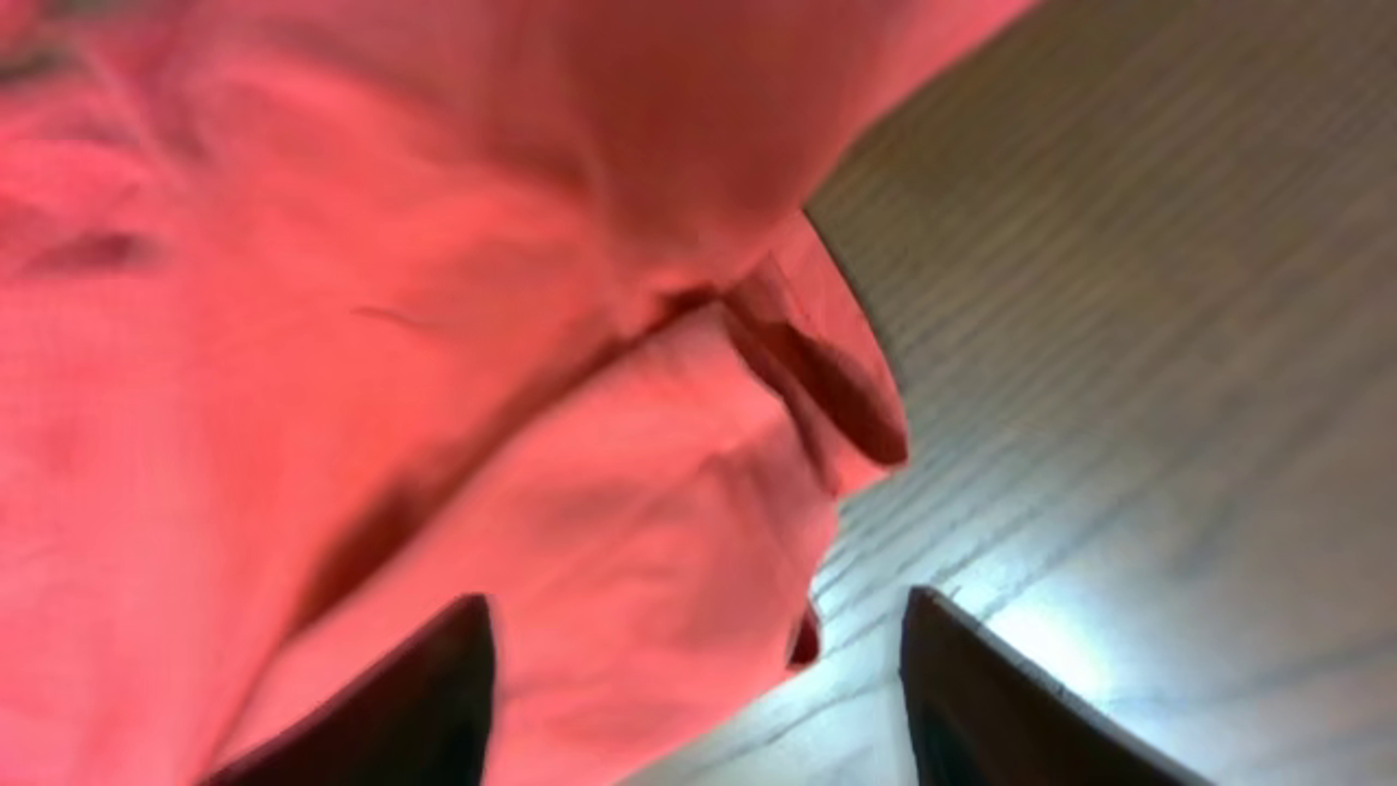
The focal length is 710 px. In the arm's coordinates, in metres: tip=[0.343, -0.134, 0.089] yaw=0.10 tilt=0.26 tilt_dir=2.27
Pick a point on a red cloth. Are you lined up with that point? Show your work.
Red cloth: pixel (439, 350)
Where the gripper would land: (746, 453)
Error right in the picture: about -0.085 m
Error up in the picture: about 0.024 m
Picture right, in the arm's axes = (cos(yaw), sin(yaw)) = (cos(0.10), sin(0.10)) = (0.995, 0.100)
Picture up, in the arm's axes = (-sin(yaw), cos(yaw)) = (-0.100, 0.995)
Move = error right * picture right + error up * picture up = -0.085 * (0.995, 0.100) + 0.024 * (-0.100, 0.995) = (-0.087, 0.015) m
Goal = tip + move = (0.343, -0.134) + (-0.087, 0.015) = (0.256, -0.119) m
Length of the move = sqrt((-0.087)^2 + 0.015^2) = 0.088 m
Lined up (within 0.02 m)? 0.088 >= 0.02, so no
